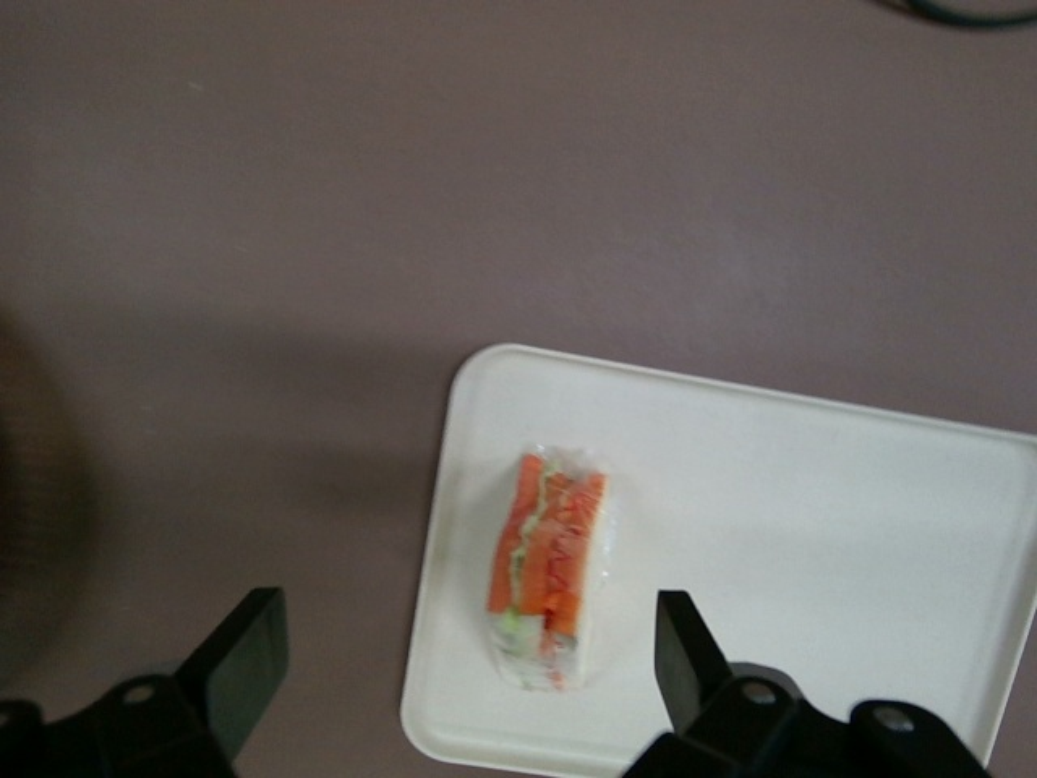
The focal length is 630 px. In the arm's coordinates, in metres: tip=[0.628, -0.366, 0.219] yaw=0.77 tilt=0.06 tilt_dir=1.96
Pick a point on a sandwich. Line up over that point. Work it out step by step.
Sandwich: pixel (551, 568)
Spot straight below the gripper: (492, 446)
Offset right in the image ≈ 0.032 m
Offset up in the image ≈ -0.063 m
Image right, in the arm's axes = (cos(yaw), sin(yaw)) = (cos(0.77), sin(0.77)) = (0.718, 0.696)
Image up, in the arm's axes = (-sin(yaw), cos(yaw)) = (-0.696, 0.718)
Move = offset right × image right + offset up × image up = 0.032 × (0.718, 0.696) + (-0.063) × (-0.696, 0.718) = (0.067, -0.023) m
New position = tip + move = (0.628, -0.366) + (0.067, -0.023) = (0.695, -0.389) m
Length of the move = √(0.067² + (-0.023)²) = 0.071 m
Lined up before the move (within 0.02 m)? 0.071 ≥ 0.02, so no
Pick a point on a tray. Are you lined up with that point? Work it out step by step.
Tray: pixel (809, 519)
Spot straight below the gripper: (492, 446)
Offset right in the image ≈ 0.192 m
Offset up in the image ≈ -0.049 m
Image right, in the arm's axes = (cos(yaw), sin(yaw)) = (cos(0.77), sin(0.77)) = (0.718, 0.696)
Image up, in the arm's axes = (-sin(yaw), cos(yaw)) = (-0.696, 0.718)
Move = offset right × image right + offset up × image up = 0.192 × (0.718, 0.696) + (-0.049) × (-0.696, 0.718) = (0.172, 0.098) m
New position = tip + move = (0.628, -0.366) + (0.172, 0.098) = (0.800, -0.268) m
Length of the move = √(0.172² + 0.098²) = 0.198 m
Lined up (within 0.02 m)? 0.198 ≥ 0.02, so no
